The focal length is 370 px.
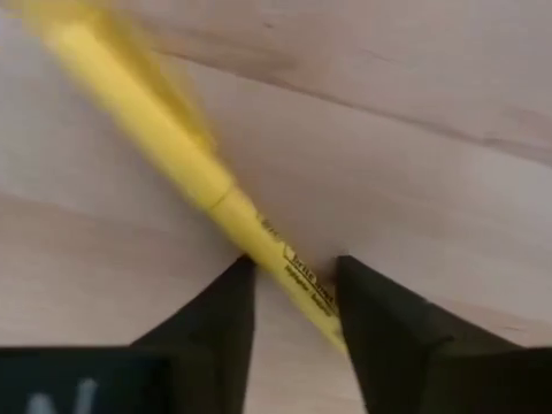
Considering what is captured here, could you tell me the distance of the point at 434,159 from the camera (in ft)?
0.327

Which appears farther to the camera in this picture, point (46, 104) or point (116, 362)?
point (46, 104)

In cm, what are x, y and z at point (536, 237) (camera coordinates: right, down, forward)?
(7.5, 0.9, 10.9)

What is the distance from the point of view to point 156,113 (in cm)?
7.8

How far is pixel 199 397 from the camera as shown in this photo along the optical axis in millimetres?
46

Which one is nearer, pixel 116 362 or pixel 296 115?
pixel 116 362

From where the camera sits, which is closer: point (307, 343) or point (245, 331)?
point (245, 331)

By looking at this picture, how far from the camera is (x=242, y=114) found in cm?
9.4

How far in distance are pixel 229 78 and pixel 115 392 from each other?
74 mm

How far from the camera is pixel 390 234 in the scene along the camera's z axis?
10.7 cm

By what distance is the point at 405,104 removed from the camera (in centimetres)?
9.5

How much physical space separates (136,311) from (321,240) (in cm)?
5.9

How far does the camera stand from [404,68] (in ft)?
0.301

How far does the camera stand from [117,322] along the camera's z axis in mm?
112

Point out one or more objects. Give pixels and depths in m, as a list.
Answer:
- yellow marker (175, 173): 0.083 m

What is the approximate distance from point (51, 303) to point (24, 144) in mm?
49

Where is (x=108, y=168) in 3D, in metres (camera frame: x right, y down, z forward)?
(-0.043, -0.010, 0.094)
